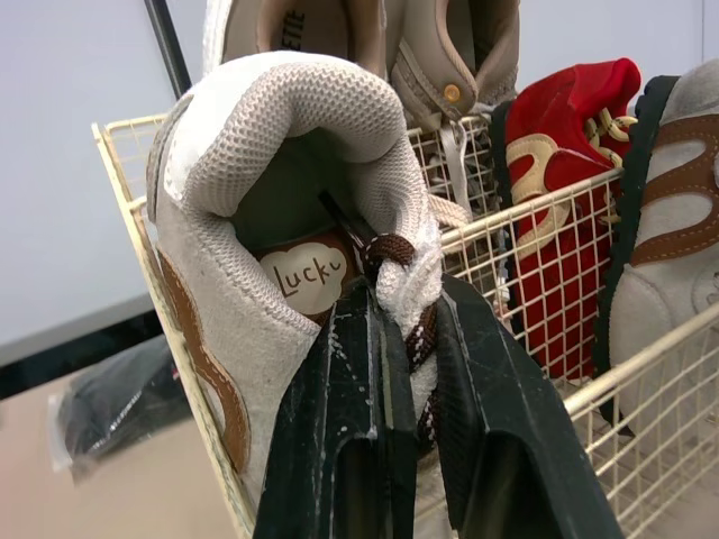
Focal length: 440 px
**Which one is closer to the lens, the point at 340,249 or the point at 478,197, in this image?
(1) the point at 340,249 (2) the point at 478,197**
(1)

**How far away does the point at 262,304 sit from the point where this was shot?
(1) 8.1cm (2) 54.7cm (3) 15.4cm (4) 29.0cm**
(1)

**What is the Euclidean distance between the point at 406,319 and the point at 262,304?
(1) 5.2cm (2) 3.7cm (3) 2.6cm (4) 7.4cm**
(3)

**What distance separates the point at 672,110 from the camera?
(1) 85.5cm (2) 51.0cm (3) 18.1cm (4) 30.4cm**
(3)

**what is distance between the point at 197,215 and the point at 340,249
(1) 2.0cm (2) 4.2cm (3) 2.9cm (4) 6.1cm**
(2)

**What distance separates the point at 672,110 from the point at 240,99?
(1) 18.8cm (2) 33.7cm (3) 108.4cm (4) 60.4cm**
(1)

